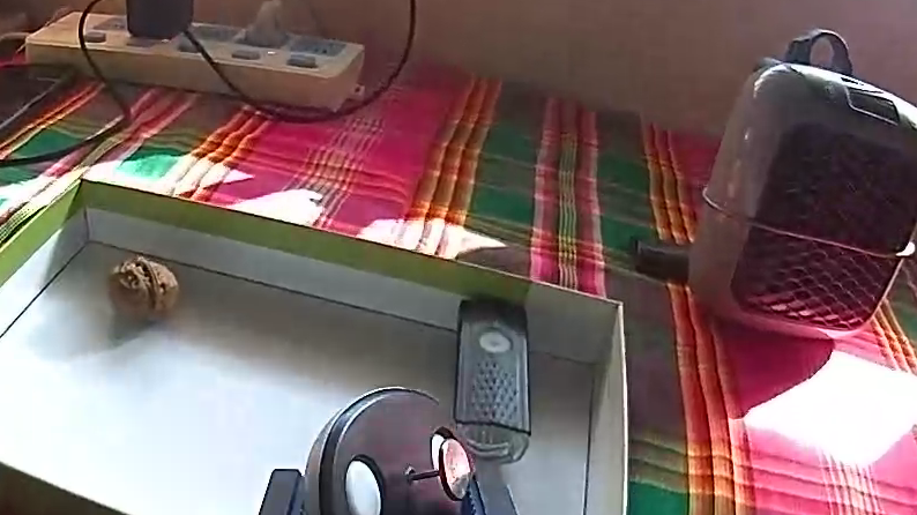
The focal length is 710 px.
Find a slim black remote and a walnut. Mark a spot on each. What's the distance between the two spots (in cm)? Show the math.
Slim black remote: at (489, 349), depth ≈ 25.7 cm
Walnut: at (142, 286), depth ≈ 26.3 cm
Offset in the image plane ≈ 13.3 cm
Depth offset = 26.3 - 25.7 = 0.6 cm
Total distance = √(offset in the image plane² + depth offset²) = √(13.3² + 0.6²) = 13.3 cm
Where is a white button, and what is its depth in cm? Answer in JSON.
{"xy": [360, 479], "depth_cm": 10.5}
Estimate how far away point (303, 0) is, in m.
0.53
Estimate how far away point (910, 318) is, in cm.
36.2
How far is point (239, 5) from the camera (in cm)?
54.8
